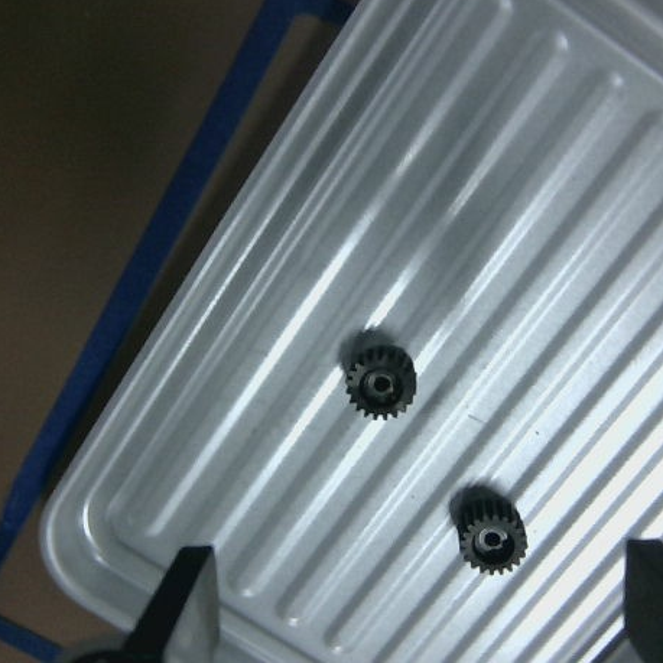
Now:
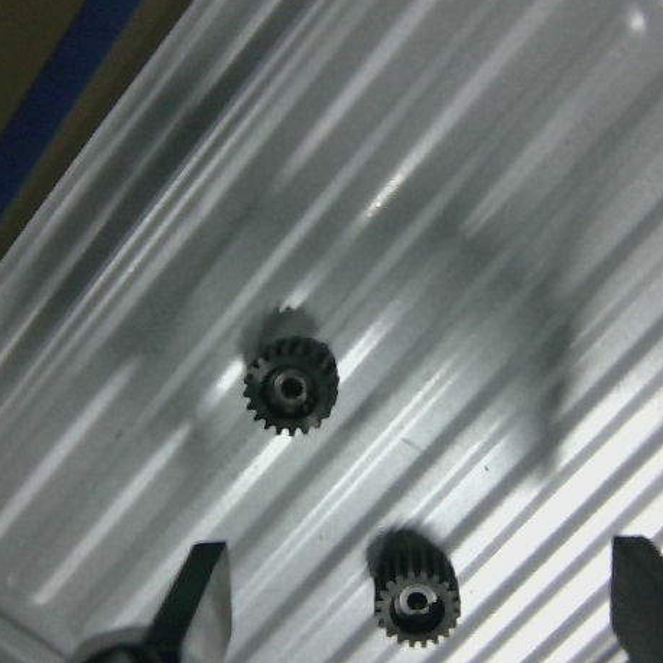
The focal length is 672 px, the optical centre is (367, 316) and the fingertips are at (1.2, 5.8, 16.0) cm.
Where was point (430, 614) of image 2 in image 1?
[504, 548]
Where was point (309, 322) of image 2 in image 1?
[390, 333]
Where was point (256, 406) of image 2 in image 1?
[356, 400]
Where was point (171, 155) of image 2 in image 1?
[277, 222]
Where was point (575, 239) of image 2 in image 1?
[589, 249]
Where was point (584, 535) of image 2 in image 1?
[621, 479]
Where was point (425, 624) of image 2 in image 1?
[501, 556]
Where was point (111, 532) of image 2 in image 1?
[254, 505]
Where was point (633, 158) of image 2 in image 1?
[627, 184]
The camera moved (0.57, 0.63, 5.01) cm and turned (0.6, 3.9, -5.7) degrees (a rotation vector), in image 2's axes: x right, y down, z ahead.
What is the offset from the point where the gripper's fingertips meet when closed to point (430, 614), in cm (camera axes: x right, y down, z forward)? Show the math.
In image 1: (504, 548)
Lens distortion: small
With the camera's turn undone = (504, 548) rotated by (-0.6, -3.9, 5.7) degrees = (434, 564)
Shift in y = 564 − 614 = -50 px
Pixels from centre = 564 − 316 = 248 px
Depth = (focal length × move down − pixels from centre × move ahead) / shift = (672 × 0.63 − 248 × 5.01) / (-50) = (423.36 − 1242.48) / (-50) = -819.12 / (-50) = 16.4 cm
Right of the camera = (x − centre x) × depth / focal length = (430 − 367) × 16.4 / 672 = 1.5 cm
Down from the camera = (y − centre y) × depth / focal length = (614 − 316) × 16.4 / 672 = 7.3 cm
Offset = (right, down, depth) − fingertips = (1.5, 7.3, 16.4) − (1.2, 5.8, 16.0) = (0.3, 1.5, 0.4) cm
Between the fingers? maybe
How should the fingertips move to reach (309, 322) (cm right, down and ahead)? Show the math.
In image 1: (390, 333)
Lens distortion: small
With the camera's turn undone = (390, 333) rotated by (-0.6, -3.9, 5.7) degrees = (342, 340)
Shift in x = 342 − 309 = 33 px
Pixels from centre = 342 − 367 = -25 px
Depth = (focal length × move right − pixels from centre × move ahead) / shift = (672 × 0.57 − (-25) × 5.01) / 33 = (383.04 − (-125.25)) / 33 = 508.29 / 33 = 15.4 cm
Right of the camera = (x − centre x) × depth / focal length = (309 − 367) × 15.4 / 672 = -1.3 cm
Down from the camera = (y − centre y) × depth / focal length = (322 − 316) × 15.4 / 672 = 0.1 cm
Offset = (right, down, depth) − fingertips = (-1.3, 0.1, 15.4) − (1.2, 5.8, 16.0) = (-2.5, -5.7, -0.6) cm
Between the fingers? no
